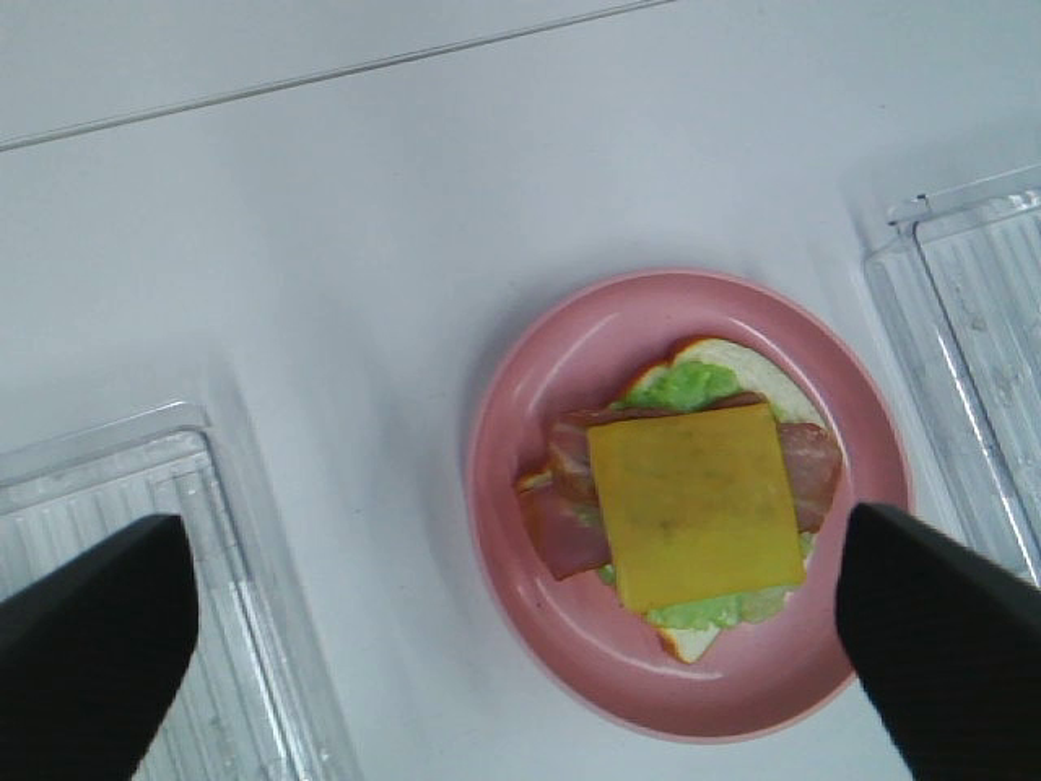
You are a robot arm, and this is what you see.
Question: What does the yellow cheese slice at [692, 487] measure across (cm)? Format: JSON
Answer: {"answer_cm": 8.6}

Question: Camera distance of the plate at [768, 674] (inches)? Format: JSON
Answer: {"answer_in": 14.5}

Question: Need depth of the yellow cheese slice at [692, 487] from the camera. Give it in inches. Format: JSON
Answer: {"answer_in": 13.9}

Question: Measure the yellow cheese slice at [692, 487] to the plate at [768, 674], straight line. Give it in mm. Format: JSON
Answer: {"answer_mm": 96}

